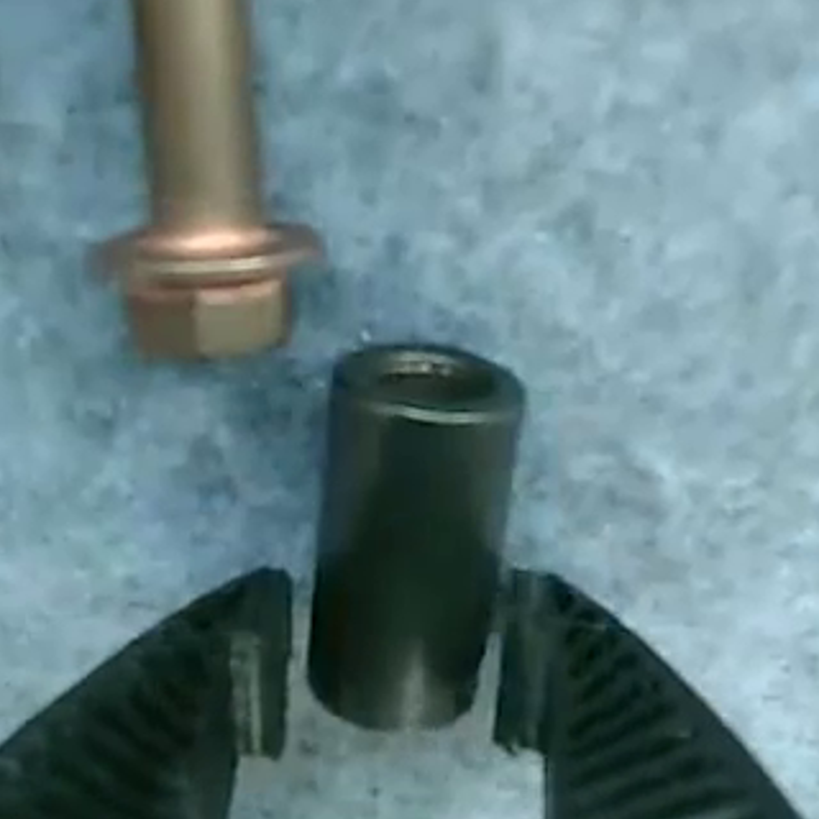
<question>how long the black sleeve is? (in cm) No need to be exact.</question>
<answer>4</answer>
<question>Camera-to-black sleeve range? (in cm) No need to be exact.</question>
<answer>10</answer>
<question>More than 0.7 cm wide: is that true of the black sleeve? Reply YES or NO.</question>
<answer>YES</answer>
